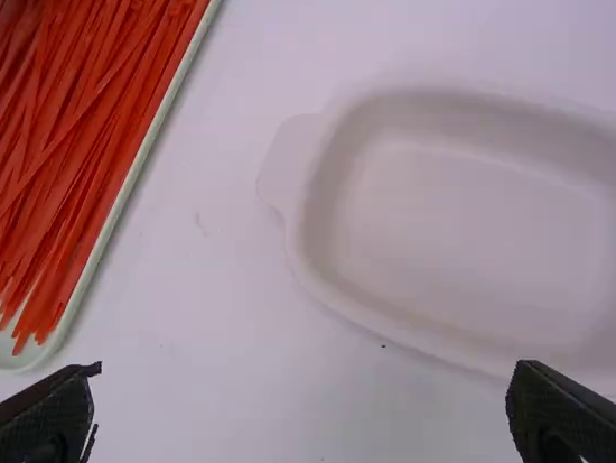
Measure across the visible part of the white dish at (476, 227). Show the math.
Physical size ≈ 14.4 cm
Edges: (445, 360), (484, 93)
Size in pixels = √((484 − 445)² + (360 − 93)²) = 270 px
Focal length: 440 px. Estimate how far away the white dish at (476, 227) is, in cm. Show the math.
Depth = focal length × physical size / size in pixels = 440 × 14.4 / 270 = 23.5 cm
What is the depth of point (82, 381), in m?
0.09
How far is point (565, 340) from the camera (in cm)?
23.0
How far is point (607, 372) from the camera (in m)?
0.20
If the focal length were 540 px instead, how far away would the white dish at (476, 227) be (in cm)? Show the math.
Depth = focal length × physical size / size in pixels = 540 × 14.4 / 270 = 28.8 cm
